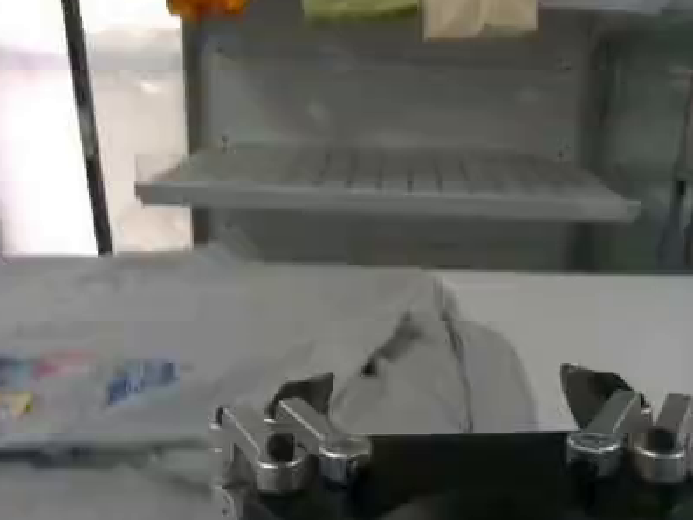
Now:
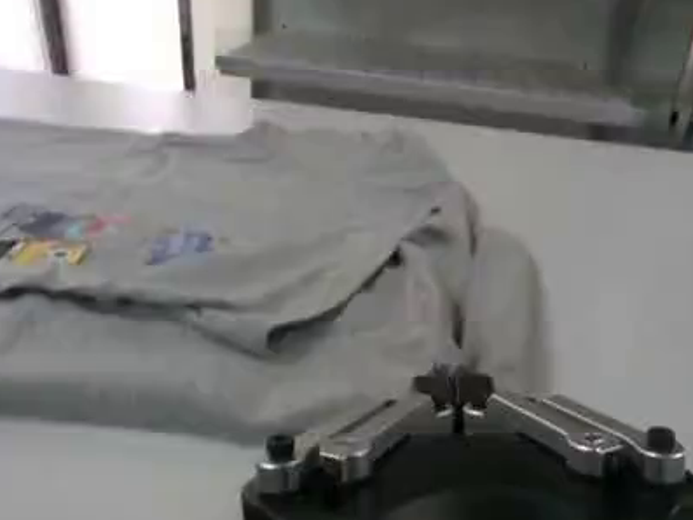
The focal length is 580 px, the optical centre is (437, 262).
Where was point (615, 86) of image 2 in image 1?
[601, 176]
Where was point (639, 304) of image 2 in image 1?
out of view
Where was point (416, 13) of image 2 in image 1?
[370, 114]
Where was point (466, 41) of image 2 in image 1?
[428, 138]
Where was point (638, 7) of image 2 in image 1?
[610, 89]
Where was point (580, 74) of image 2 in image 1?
[557, 164]
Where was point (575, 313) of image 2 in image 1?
out of view
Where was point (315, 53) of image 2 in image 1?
[256, 168]
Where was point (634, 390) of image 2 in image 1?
out of view
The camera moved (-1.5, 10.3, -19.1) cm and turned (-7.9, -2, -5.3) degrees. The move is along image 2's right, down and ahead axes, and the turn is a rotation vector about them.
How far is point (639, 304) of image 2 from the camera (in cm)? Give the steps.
Match in image 1: out of view, so can't triangulate
Depth ≈ 37.4 cm
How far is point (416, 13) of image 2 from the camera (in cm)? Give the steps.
Match in image 1: (370, 114)
Lens distortion: small
Corrected for the turn = (370, 114) rotated by (7.9, 2, 5.3) degrees = (406, 21)
Shift in x = 406 - 416 = -10 px
Pixels from centre = 406 - 437 = -31 px
Depth = (focal length * move right - pixels from centre * move ahead) / shift = (580 * (-1.5) - (-31) * (-19.1)) / (-10) = (-870 - 592.1) / (-10) = -1462.1 / (-10) = 146.2 cm
